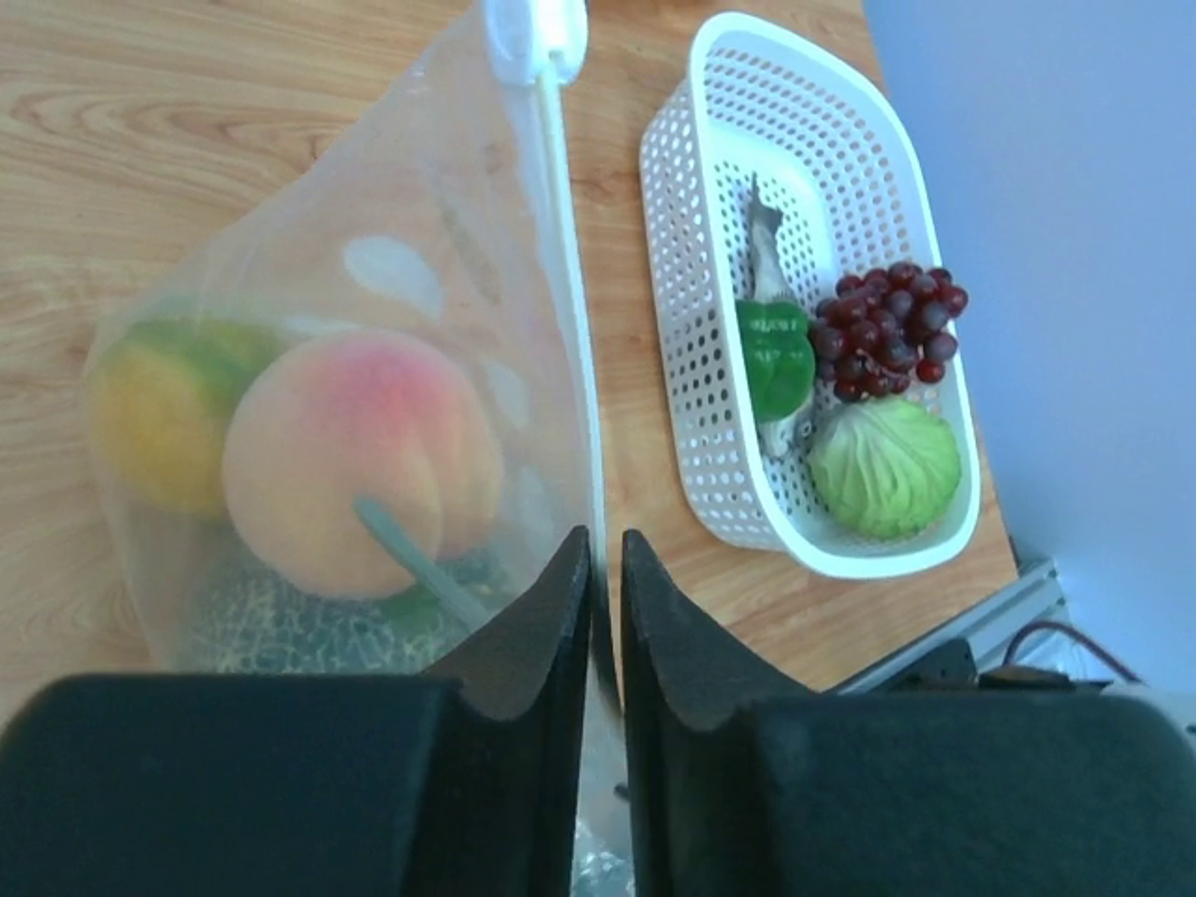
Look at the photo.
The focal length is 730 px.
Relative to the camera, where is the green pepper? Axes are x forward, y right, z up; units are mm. (395, 91, 54)
